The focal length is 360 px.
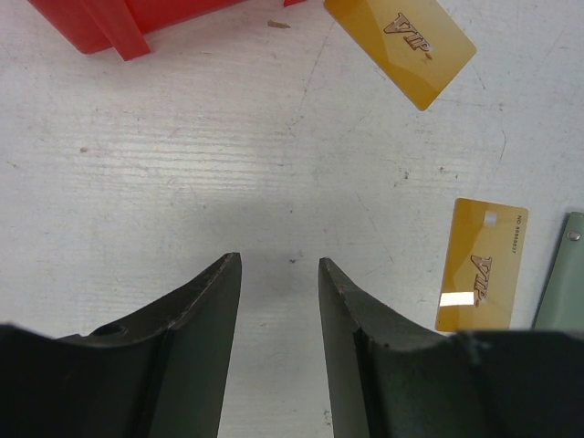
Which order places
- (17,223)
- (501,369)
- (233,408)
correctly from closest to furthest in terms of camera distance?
(501,369) → (17,223) → (233,408)

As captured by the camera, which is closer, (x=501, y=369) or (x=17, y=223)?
(x=501, y=369)

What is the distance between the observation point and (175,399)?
0.234ft

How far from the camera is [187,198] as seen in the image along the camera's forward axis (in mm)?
195

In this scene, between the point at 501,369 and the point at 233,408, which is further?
the point at 233,408

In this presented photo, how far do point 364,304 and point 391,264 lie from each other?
0.431 feet

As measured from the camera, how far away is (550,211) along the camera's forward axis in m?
0.234

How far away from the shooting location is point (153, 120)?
189 millimetres

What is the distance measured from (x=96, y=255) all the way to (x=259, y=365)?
4.28 inches

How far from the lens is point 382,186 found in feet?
0.700

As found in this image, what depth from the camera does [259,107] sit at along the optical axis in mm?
198

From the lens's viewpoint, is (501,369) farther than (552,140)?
No

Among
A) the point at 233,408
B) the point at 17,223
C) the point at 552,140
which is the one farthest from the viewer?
the point at 552,140

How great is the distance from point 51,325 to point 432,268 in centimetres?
21.9

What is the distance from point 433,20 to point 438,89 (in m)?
0.041

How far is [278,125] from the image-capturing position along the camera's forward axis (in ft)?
0.658

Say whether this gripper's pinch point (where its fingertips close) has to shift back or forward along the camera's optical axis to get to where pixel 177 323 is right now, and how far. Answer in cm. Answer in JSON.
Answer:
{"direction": "back", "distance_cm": 7.1}

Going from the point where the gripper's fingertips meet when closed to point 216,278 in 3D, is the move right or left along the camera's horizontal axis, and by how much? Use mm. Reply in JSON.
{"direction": "left", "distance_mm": 18}

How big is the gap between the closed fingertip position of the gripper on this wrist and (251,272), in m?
0.058

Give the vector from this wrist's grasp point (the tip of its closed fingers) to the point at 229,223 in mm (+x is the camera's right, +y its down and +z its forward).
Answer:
(-29, -17, 50)

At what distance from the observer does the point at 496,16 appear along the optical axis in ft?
0.717

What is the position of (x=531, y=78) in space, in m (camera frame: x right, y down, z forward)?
(0.153, -0.092, 0.225)

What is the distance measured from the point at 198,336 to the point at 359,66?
179mm

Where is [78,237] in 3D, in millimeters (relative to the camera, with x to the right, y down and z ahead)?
(-111, 8, 187)

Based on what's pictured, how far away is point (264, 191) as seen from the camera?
20.2cm

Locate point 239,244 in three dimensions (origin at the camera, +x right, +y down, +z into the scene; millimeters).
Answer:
(-28, 12, 201)

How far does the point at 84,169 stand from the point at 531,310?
28.6 cm
